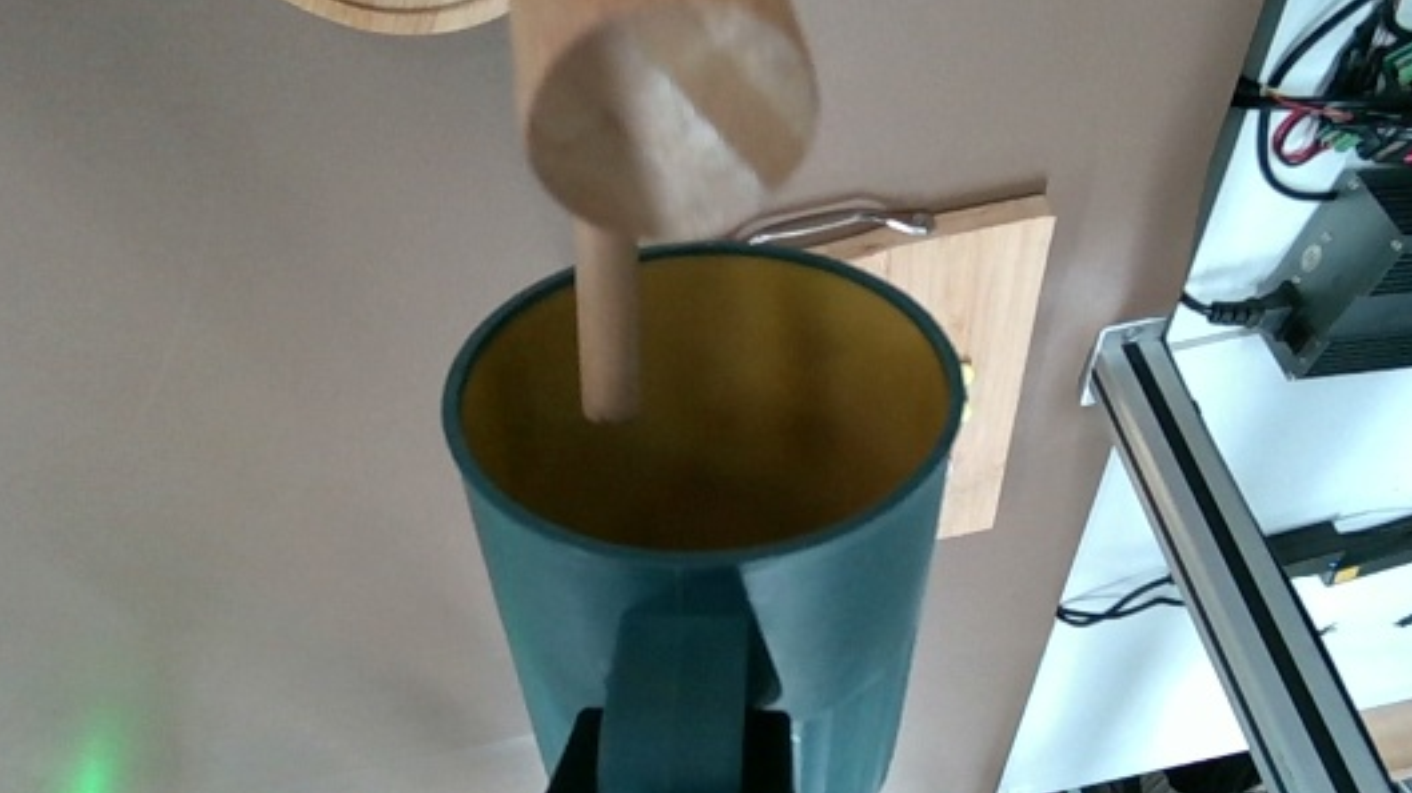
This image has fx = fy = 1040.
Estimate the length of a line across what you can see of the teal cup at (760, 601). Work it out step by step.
Physical size ~ 6.6 cm
Opposite edges: (519, 673), (929, 552)
Size in the image = sqrt((929 - 519)**2 + (673 - 552)**2) = 427 px
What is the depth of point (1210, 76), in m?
0.469
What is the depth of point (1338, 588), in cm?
108.6
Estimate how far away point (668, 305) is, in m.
0.191
